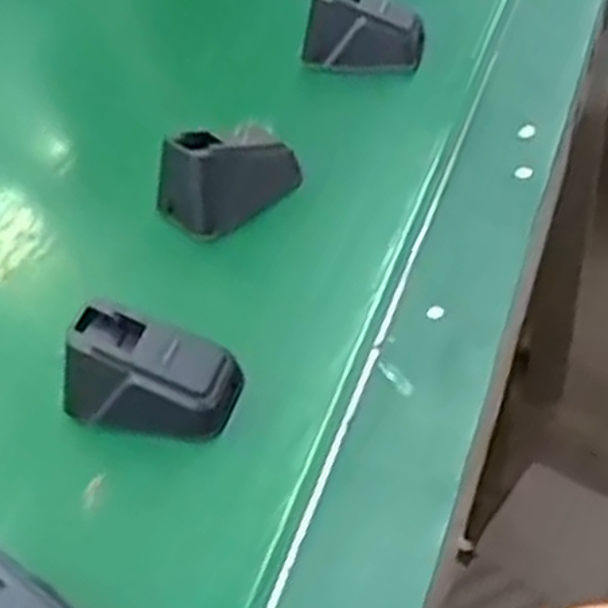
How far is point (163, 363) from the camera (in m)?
0.39
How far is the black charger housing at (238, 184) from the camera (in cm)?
49.3
